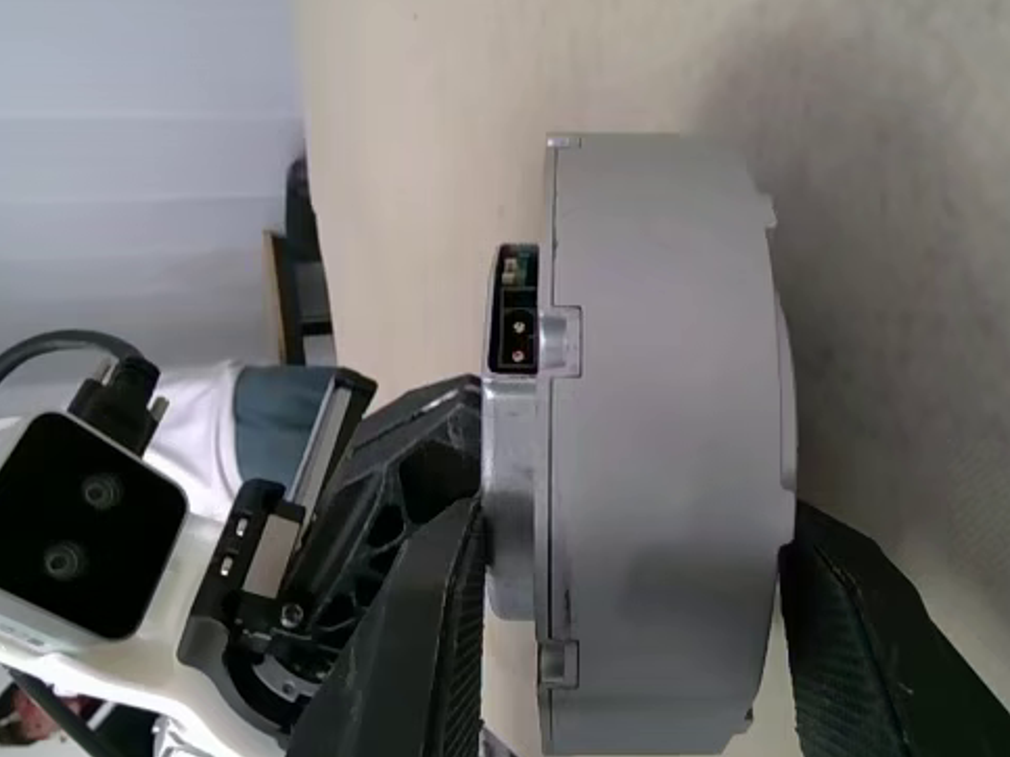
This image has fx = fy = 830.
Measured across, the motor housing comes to 0.03 meters.
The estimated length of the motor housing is 0.07 meters.
